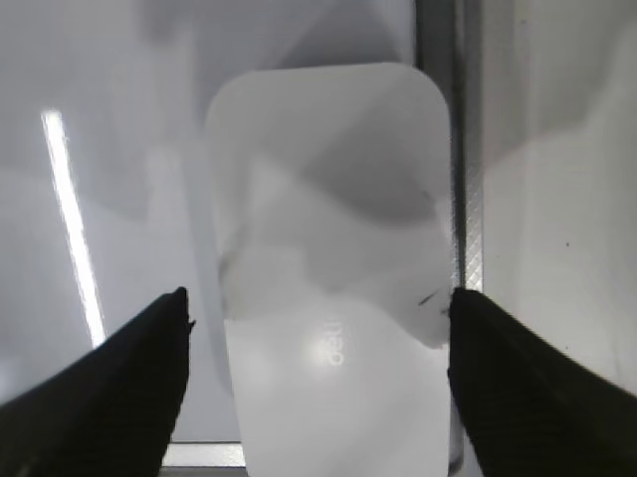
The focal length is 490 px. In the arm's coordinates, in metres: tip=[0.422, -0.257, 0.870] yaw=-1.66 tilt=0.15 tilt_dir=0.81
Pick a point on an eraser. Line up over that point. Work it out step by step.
Eraser: at (334, 268)
Going straight down, the gripper lands at: (320, 297)
Gap right in the picture ≈ 0.003 m
Gap up in the picture ≈ 0.008 m
Picture right, in the arm's axes = (cos(yaw), sin(yaw)) = (cos(-1.66), sin(-1.66)) = (-0.089, -0.996)
Picture up, in the arm's axes = (-sin(yaw), cos(yaw)) = (0.996, -0.089)
Move = gap right × picture right + gap up × picture up = 0.003 × (-0.089, -0.996) + 0.008 × (0.996, -0.089) = (0.008, -0.004) m
Goal = tip + move = (0.422, -0.257) + (0.008, -0.004) = (0.430, -0.261) m
Distance to move = √(0.008² + (-0.004)²) = 0.009 m
Already lined up (within 0.02 m)? 0.009 < 0.02, so yes
